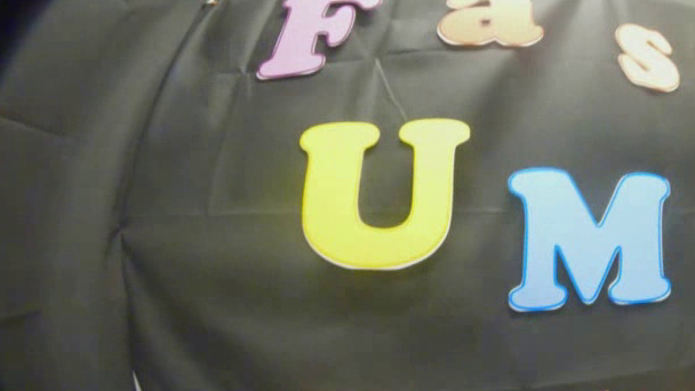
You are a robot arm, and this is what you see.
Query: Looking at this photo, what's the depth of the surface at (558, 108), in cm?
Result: Roughly 68.4 centimeters
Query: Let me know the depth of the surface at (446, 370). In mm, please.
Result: Roughly 622 millimeters
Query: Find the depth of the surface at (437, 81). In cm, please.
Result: Roughly 77.3 centimeters
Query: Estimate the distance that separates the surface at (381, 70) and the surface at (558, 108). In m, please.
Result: Roughly 0.415 meters
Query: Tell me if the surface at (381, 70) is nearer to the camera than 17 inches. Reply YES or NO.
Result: NO
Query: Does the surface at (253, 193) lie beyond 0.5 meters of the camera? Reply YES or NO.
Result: YES
